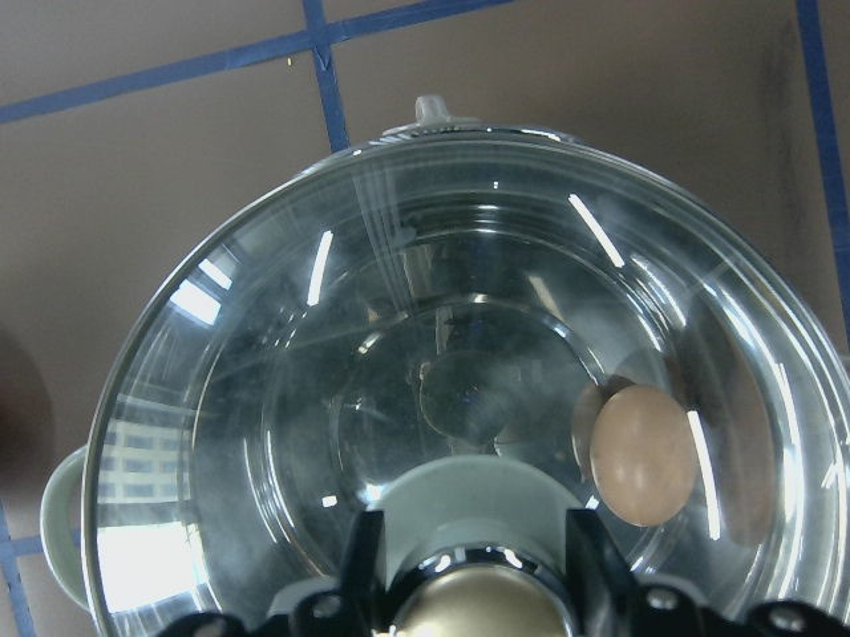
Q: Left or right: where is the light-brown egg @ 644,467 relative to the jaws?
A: right
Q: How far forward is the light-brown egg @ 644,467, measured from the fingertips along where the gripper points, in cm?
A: 8.8
